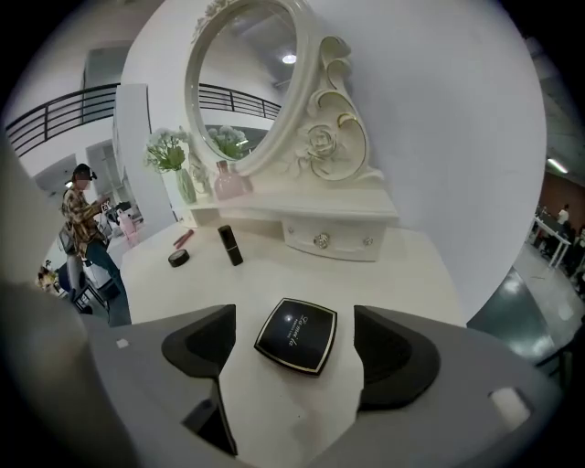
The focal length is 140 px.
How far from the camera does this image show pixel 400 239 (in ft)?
0.78

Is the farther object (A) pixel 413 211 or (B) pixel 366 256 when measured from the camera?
(A) pixel 413 211

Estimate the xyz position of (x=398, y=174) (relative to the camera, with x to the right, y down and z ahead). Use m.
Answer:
(0.211, -0.127, 0.223)

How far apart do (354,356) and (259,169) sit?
0.41m

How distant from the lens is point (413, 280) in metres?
0.15

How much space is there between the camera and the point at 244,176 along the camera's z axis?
360 mm

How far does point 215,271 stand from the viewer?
231 millimetres

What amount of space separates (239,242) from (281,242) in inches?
4.20

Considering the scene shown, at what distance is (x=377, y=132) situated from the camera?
7.88 inches

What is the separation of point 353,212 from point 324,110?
21.7cm

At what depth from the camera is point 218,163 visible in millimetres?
320

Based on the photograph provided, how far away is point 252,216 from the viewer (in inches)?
16.49

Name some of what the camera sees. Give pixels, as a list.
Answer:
- oval mirror (242,82)
- black square compact (296,335)

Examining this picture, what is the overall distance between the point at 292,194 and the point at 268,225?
0.384 feet

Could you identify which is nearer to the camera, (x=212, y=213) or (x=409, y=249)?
(x=409, y=249)

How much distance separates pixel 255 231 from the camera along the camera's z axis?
1.132 feet

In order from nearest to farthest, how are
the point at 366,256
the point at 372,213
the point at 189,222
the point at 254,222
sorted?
the point at 372,213 < the point at 366,256 < the point at 254,222 < the point at 189,222

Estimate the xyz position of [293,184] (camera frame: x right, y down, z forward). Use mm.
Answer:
(1, -127, 318)
